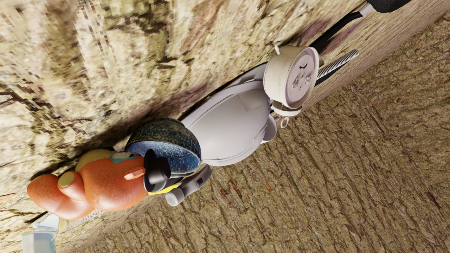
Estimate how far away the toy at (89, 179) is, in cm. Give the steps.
Edges: (28, 196), (169, 165)
True size ≈ 19.5 cm
Size in the image = √((169 − 28)² + (196 − 165)²) = 144 px
Focal length ≈ 320 px
Depth = focal length × true size ÷ size in the image = 320 × 19.5 ÷ 144 = 43.3 cm
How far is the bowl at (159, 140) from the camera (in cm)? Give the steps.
Edges: (136, 128), (200, 164)
True size ≈ 11.2 cm
Size in the image = √((200 − 136)² + (164 − 128)²) = 73 px
Depth = focal length × true size ÷ size in the image = 320 × 11.2 ÷ 73 = 49.1 cm
